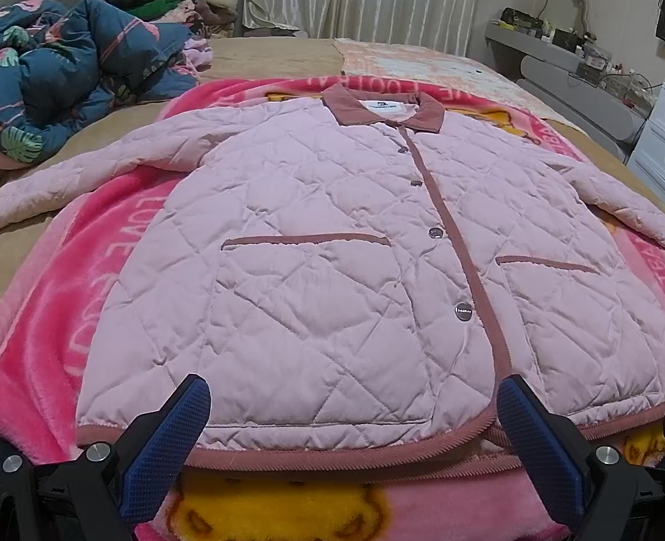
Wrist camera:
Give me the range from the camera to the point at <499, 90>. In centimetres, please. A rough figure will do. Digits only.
101

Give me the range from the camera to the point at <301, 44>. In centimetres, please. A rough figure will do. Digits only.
133

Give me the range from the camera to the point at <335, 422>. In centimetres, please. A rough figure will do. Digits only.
19

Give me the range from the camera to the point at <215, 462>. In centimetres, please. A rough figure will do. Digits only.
17

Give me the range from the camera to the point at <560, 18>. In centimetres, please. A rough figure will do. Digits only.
177

